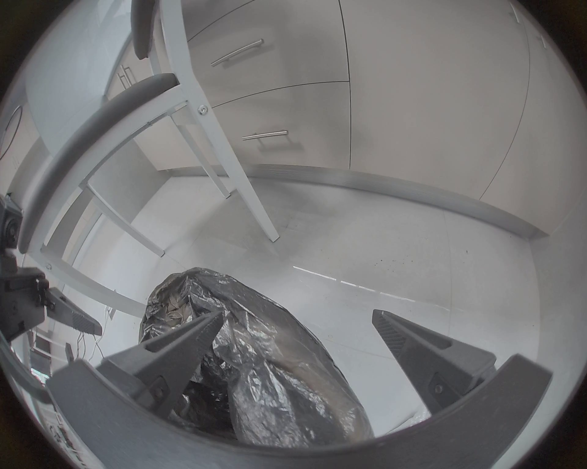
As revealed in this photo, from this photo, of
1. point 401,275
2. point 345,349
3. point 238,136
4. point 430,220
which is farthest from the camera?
point 238,136

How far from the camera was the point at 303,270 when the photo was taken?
0.392 m

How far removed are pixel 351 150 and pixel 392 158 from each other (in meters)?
0.102

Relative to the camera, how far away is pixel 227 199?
24.64 inches

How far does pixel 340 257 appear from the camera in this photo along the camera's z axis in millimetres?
389

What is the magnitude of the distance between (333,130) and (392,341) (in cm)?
40.2

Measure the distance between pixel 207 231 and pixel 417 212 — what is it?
72.1 cm

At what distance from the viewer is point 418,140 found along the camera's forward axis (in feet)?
0.827

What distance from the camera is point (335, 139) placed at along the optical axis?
344mm

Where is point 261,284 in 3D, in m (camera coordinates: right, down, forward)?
(-0.082, 0.127, 0.393)

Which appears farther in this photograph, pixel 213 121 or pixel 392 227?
pixel 392 227

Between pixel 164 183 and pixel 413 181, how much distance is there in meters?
1.422

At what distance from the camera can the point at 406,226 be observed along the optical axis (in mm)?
393

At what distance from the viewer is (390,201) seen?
17.89 inches

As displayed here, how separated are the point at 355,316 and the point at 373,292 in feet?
0.226

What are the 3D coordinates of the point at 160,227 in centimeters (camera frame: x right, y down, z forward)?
(-66.6, -3.9, 64.7)

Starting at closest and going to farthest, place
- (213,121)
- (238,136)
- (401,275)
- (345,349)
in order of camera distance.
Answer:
(213,121)
(345,349)
(401,275)
(238,136)

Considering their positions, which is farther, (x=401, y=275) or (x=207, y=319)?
(x=401, y=275)

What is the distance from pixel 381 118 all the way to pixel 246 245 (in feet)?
1.567

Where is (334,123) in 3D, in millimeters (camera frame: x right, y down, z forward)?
(95, -254, 311)

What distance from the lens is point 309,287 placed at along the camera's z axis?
1.195ft

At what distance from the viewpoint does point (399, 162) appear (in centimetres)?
31.6

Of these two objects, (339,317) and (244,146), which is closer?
(339,317)
